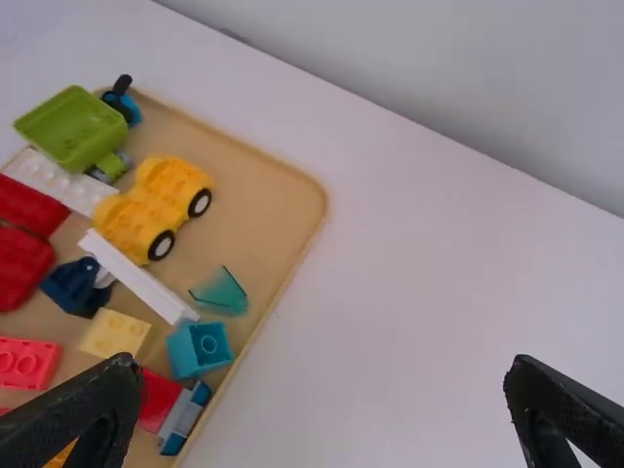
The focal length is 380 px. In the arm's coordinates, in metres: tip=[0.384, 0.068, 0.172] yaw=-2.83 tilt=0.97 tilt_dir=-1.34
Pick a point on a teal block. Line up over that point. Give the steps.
Teal block: at (199, 348)
Where the gripper would land: (292, 422)
Error right in the picture ≈ -0.068 m
Error up in the picture ≈ 0.047 m
Picture right, in the arm's axes = (cos(yaw), sin(yaw)) = (cos(-2.83), sin(-2.83)) = (-0.952, -0.307)
Picture up, in the arm's axes = (-sin(yaw), cos(yaw)) = (0.307, -0.952)
Move = error right × picture right + error up × picture up = -0.068 × (-0.952, -0.307) + 0.047 × (0.307, -0.952) = (0.079, -0.024) m
Target = tip + move = (0.384, 0.068) + (0.079, -0.024) = (0.463, 0.044) m
Distance to move = √(0.079² + (-0.024)²) = 0.083 m
Lined up to begin with (within 0.02 m)? 0.083 ≥ 0.02, so no
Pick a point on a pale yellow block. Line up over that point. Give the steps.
Pale yellow block: at (115, 333)
Where the gripper would land: (292, 422)
Error right in the picture ≈ -0.127 m
Error up in the picture ≈ 0.056 m
Picture right, in the arm's axes = (cos(yaw), sin(yaw)) = (cos(-2.83), sin(-2.83)) = (-0.952, -0.307)
Picture up, in the arm's axes = (-sin(yaw), cos(yaw)) = (0.307, -0.952)
Move = error right × picture right + error up × picture up = -0.127 × (-0.952, -0.307) + 0.056 × (0.307, -0.952) = (0.138, -0.014) m
Target = tip + move = (0.384, 0.068) + (0.138, -0.014) = (0.522, 0.054) m
Distance to move = √(0.138² + (-0.014)²) = 0.139 m
Lined up to begin with (within 0.02 m)? 0.139 ≥ 0.02, so no
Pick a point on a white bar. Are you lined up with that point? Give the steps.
White bar: at (137, 277)
Where the gripper would land: (292, 422)
Error right in the picture ≈ -0.111 m
Error up in the picture ≈ 0.089 m
Picture right, in the arm's axes = (cos(yaw), sin(yaw)) = (cos(-2.83), sin(-2.83)) = (-0.952, -0.307)
Picture up, in the arm's axes = (-sin(yaw), cos(yaw)) = (0.307, -0.952)
Move = error right × picture right + error up × picture up = -0.111 × (-0.952, -0.307) + 0.089 × (0.307, -0.952) = (0.133, -0.051) m
Target = tip + move = (0.384, 0.068) + (0.133, -0.051) = (0.517, 0.017) m
Distance to move = √(0.133² + (-0.051)²) = 0.142 m
Lined up (within 0.02 m)? 0.142 ≥ 0.02, so no
